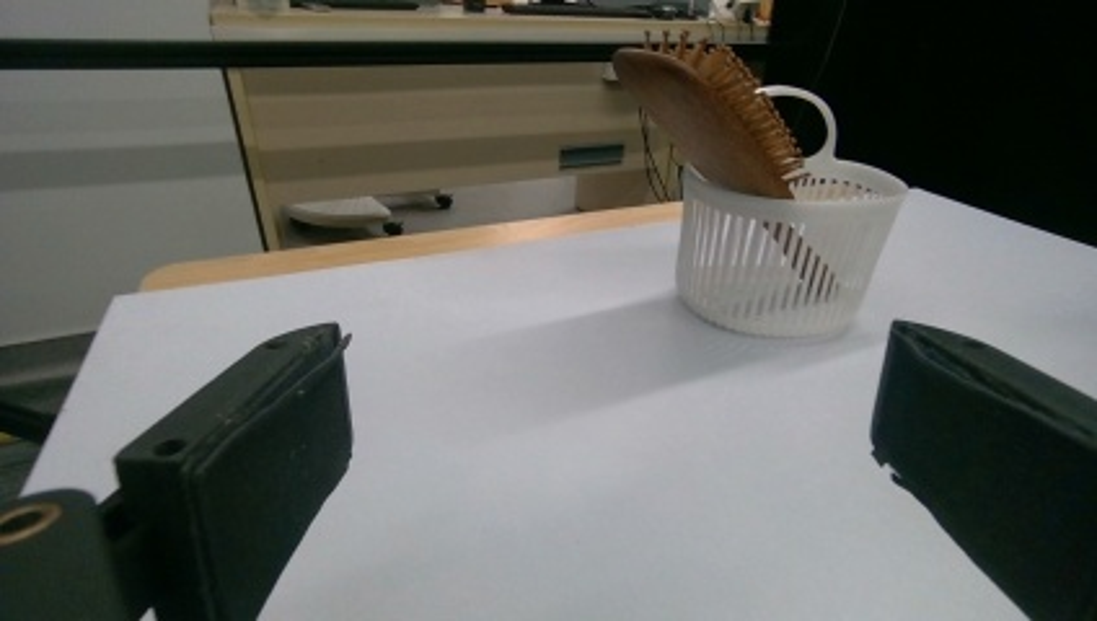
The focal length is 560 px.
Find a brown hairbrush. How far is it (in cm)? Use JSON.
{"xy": [692, 84], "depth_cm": 26.3}
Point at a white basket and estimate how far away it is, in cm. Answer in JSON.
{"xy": [780, 257], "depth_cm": 33.2}
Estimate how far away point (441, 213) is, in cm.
218.0
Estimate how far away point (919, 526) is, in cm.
23.6
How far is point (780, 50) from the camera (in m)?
1.354
